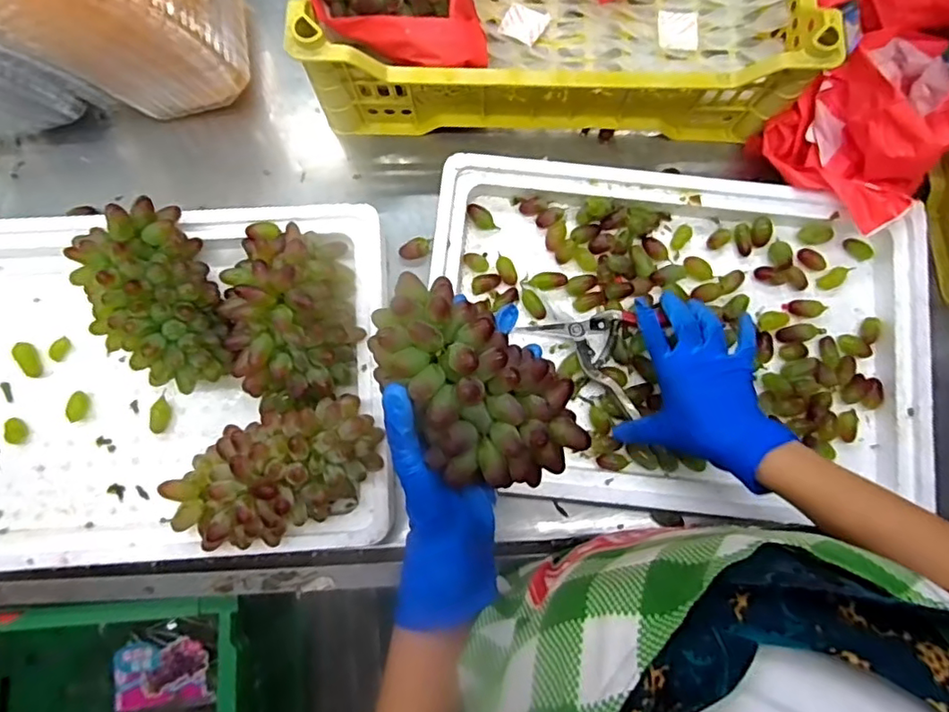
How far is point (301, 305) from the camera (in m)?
0.453
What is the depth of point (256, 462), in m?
0.428
